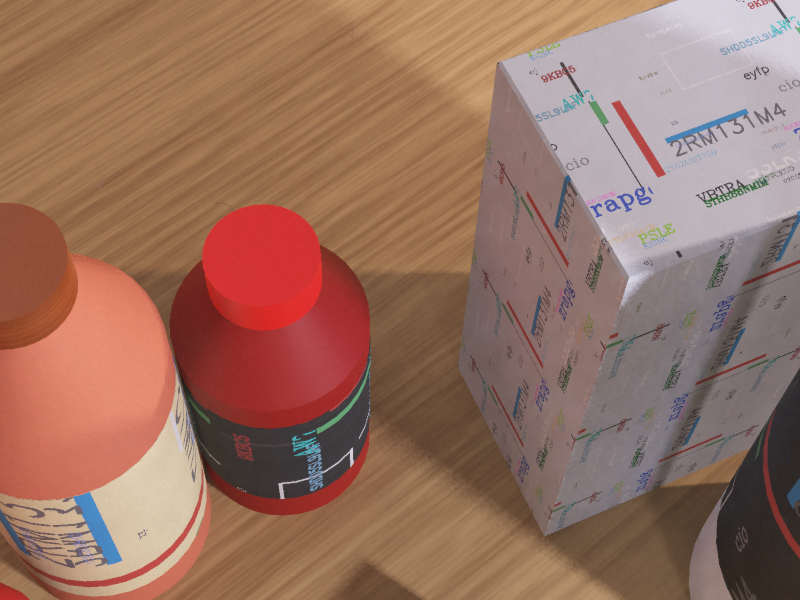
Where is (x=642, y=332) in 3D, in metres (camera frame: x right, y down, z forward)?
(0.057, 0.008, 0.334)

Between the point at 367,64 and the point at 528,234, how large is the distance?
0.654 ft

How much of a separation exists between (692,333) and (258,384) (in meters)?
0.113

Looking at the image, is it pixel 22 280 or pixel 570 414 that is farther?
pixel 570 414

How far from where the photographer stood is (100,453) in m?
0.341

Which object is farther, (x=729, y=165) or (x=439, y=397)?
(x=439, y=397)

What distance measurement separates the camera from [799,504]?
0.338 meters

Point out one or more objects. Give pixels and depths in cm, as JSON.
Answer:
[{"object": "bottle", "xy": [274, 362], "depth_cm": 37.4}]

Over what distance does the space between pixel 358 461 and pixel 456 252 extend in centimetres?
9.0

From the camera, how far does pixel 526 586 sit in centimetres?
44.3

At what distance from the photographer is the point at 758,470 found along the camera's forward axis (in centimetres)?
36.6

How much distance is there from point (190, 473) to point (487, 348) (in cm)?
9.7

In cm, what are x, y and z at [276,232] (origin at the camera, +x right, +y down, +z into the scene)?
(-3.2, -1.7, 36.6)

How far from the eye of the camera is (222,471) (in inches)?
17.10

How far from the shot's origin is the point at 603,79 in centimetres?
33.1

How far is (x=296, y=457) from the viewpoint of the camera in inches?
16.21

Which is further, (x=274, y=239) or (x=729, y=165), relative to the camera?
(x=274, y=239)

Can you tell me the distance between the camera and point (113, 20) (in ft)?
1.788
